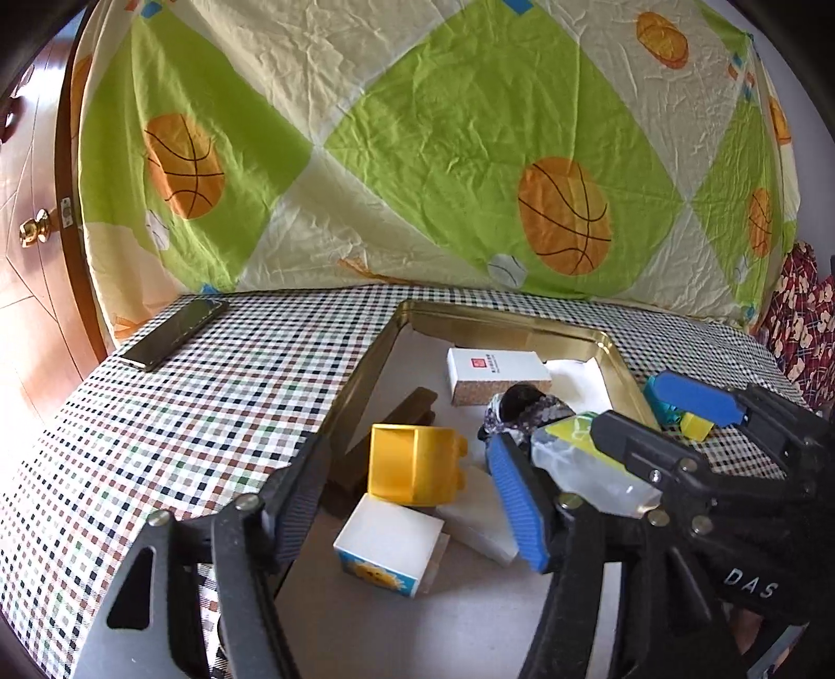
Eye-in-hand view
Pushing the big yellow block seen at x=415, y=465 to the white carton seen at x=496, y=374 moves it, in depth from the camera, farther
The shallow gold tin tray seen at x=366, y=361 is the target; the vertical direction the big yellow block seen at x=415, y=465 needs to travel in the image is up.
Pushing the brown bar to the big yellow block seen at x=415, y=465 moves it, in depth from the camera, closer
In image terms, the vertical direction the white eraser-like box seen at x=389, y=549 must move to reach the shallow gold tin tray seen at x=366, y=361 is up.
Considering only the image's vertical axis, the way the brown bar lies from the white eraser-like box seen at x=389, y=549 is up.
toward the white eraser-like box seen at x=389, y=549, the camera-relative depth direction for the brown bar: closer
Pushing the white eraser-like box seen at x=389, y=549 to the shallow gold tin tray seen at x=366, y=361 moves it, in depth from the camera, farther
